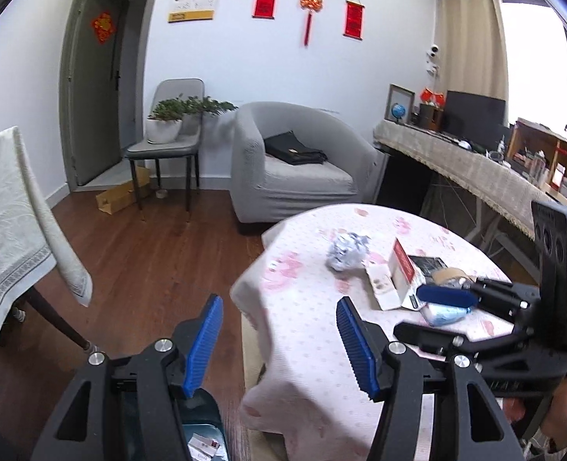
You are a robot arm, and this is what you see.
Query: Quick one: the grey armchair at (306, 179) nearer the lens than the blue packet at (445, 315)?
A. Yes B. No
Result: B
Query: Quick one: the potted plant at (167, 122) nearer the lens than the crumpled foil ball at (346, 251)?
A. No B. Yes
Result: A
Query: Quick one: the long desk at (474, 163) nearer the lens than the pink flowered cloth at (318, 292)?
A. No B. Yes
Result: A
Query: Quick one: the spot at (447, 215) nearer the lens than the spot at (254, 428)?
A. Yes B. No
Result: B
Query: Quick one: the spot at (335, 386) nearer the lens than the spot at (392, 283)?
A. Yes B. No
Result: A
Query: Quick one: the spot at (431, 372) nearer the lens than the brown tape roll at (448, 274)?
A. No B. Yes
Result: B
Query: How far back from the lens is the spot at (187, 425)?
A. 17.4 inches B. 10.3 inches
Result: A
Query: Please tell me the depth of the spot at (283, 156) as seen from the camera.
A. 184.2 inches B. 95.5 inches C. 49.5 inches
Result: C
